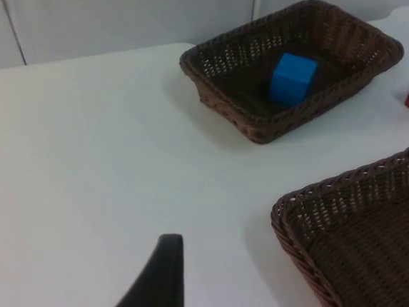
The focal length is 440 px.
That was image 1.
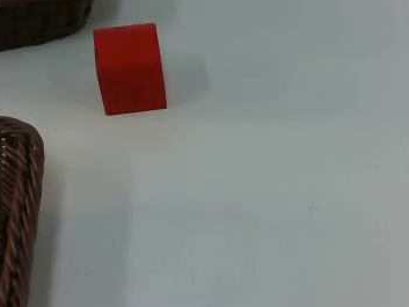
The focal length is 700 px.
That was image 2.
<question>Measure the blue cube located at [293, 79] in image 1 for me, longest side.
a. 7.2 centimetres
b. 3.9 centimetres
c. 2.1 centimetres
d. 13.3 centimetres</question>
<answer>a</answer>
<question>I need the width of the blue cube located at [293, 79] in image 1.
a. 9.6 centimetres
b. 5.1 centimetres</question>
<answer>b</answer>
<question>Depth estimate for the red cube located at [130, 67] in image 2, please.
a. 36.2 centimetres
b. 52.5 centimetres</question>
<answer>b</answer>
